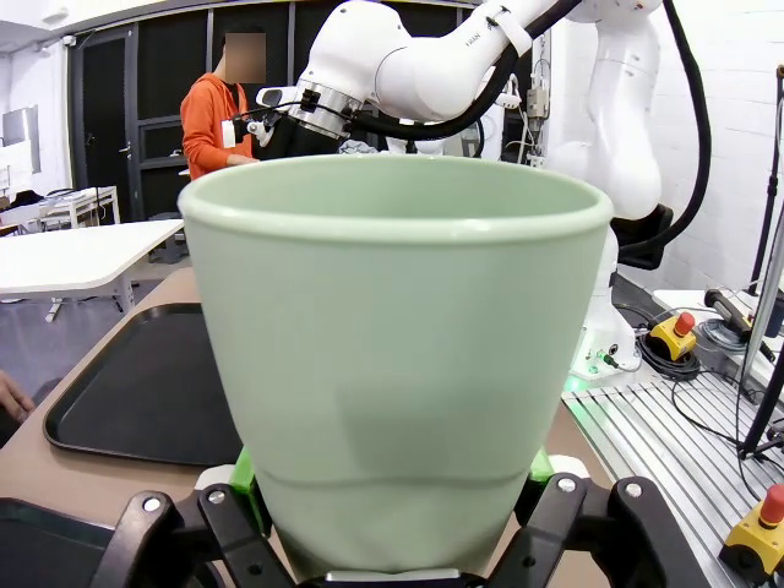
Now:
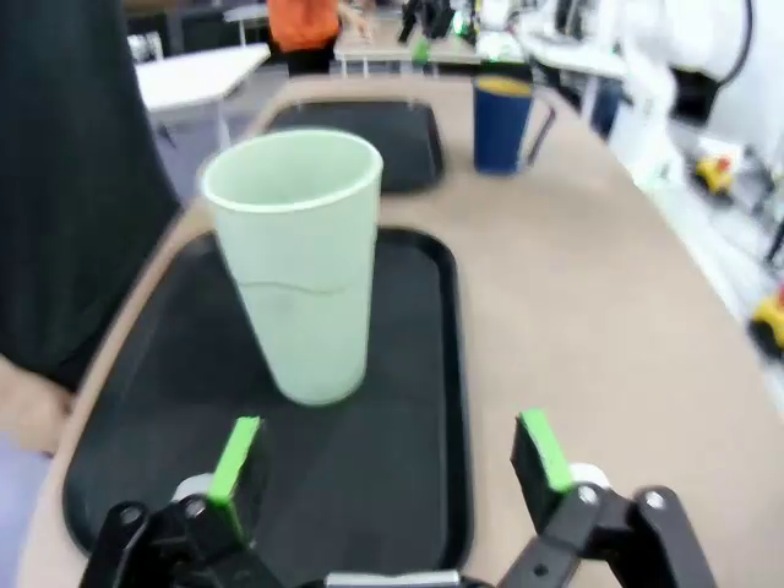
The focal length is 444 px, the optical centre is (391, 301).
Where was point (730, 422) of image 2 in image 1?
out of view
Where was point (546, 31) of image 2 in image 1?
hidden
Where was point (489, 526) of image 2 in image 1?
out of view
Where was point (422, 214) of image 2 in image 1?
hidden
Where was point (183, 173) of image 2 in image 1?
hidden
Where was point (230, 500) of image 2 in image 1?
on the gripper
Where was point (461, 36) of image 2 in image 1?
hidden
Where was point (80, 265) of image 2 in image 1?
out of view
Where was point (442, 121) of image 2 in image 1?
hidden
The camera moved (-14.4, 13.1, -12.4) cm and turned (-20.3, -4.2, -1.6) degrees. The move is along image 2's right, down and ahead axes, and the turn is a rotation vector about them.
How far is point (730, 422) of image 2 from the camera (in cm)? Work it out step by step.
Same point in image 1: out of view, so can't triangulate
Estimated depth ≈ 27.3 cm
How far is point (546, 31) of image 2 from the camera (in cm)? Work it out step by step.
Same point in image 1: hidden, so can't triangulate
Estimated depth ≈ 235.5 cm
